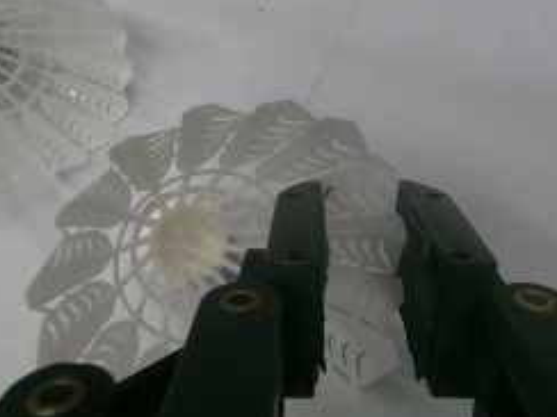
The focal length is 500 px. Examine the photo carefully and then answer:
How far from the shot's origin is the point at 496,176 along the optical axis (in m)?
0.134

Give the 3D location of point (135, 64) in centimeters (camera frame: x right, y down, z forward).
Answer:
(-5.1, -5.1, 18.1)

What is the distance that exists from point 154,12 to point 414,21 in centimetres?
9.5

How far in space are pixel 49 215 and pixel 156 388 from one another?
12.1 cm

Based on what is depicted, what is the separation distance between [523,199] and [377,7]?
0.079 m

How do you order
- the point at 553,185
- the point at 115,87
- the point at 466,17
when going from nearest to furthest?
the point at 553,185 < the point at 466,17 < the point at 115,87

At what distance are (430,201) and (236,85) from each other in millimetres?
92

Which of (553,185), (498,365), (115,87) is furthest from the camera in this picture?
(115,87)

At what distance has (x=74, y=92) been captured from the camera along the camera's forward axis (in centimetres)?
17.7

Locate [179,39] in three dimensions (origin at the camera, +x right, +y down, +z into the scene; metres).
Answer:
(-0.035, -0.060, 0.180)

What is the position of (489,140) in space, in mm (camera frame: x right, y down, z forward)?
(61, -20, 138)

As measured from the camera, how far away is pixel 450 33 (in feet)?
0.498

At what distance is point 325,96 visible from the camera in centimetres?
15.7

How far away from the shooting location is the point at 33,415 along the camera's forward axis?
0.058 m

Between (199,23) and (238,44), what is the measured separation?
19 mm

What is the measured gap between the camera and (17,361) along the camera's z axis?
15.7cm

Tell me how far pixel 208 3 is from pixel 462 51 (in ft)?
0.300

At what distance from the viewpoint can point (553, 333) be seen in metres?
0.063

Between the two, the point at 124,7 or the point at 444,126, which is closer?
the point at 444,126

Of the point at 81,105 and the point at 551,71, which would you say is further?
the point at 81,105

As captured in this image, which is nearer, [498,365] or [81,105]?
[498,365]

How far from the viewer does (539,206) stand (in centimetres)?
12.8

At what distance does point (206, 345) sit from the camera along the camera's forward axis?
0.066m
